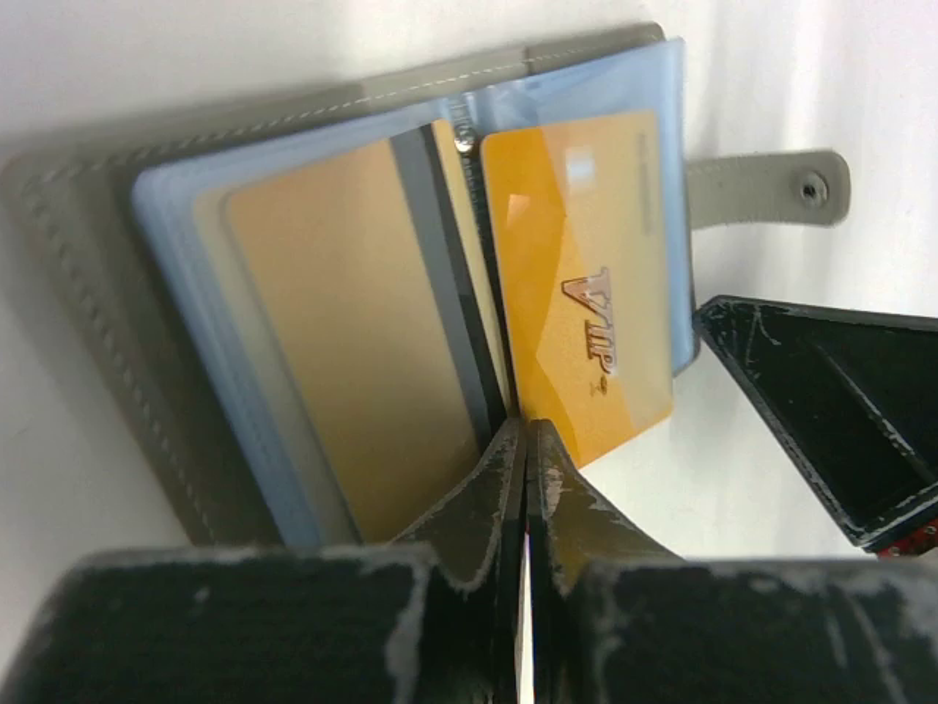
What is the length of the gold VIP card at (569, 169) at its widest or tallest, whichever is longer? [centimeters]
around 8.3 centimeters

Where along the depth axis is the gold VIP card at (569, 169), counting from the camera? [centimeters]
around 14.5 centimeters

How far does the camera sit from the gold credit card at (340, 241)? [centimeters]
around 10.9 centimeters

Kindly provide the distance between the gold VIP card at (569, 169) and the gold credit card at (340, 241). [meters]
around 0.060 meters

